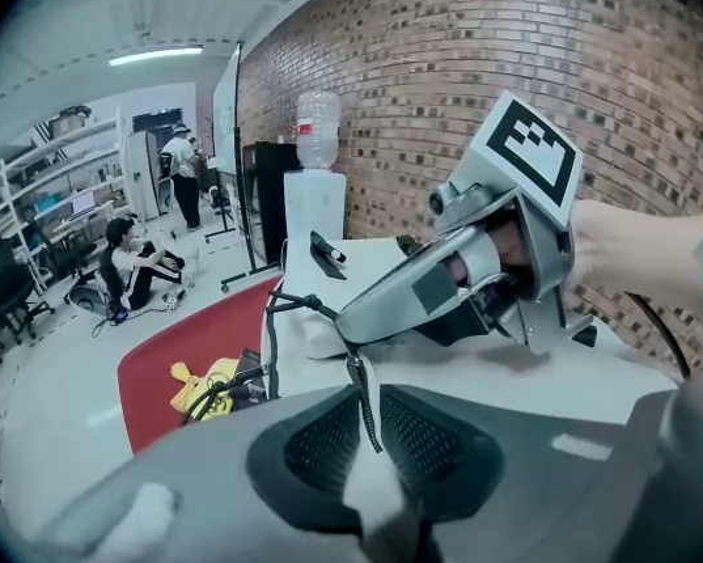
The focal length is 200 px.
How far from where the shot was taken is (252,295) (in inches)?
12.03

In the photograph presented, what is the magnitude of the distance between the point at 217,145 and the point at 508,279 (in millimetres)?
2420

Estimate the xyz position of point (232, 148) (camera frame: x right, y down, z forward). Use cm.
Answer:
(-79.8, -88.2, 107.9)

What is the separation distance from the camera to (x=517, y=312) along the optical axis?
3.86 inches

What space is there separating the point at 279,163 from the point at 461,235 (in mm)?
1673

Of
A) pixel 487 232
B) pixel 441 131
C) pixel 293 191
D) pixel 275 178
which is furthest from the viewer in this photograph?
pixel 275 178

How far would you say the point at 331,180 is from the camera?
1082 millimetres

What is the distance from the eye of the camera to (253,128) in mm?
2054

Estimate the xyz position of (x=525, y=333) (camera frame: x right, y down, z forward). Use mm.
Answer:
(110, 32, 96)

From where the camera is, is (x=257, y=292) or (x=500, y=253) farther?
(x=257, y=292)

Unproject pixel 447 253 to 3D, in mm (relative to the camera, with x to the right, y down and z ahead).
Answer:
(49, -15, 94)

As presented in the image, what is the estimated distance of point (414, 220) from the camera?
3.439 ft

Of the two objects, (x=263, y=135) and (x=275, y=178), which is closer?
(x=275, y=178)

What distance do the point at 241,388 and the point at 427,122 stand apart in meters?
1.170

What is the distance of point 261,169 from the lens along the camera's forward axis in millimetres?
1327

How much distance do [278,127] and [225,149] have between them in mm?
698

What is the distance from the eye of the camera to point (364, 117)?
3.258ft

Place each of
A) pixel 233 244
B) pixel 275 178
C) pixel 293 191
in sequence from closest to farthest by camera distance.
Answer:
pixel 293 191 → pixel 275 178 → pixel 233 244

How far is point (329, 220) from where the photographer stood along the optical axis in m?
1.196

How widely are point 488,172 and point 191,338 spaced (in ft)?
1.143

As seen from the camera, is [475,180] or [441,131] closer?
[475,180]

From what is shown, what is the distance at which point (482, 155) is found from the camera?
74 millimetres

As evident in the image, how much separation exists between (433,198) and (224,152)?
1.884 meters
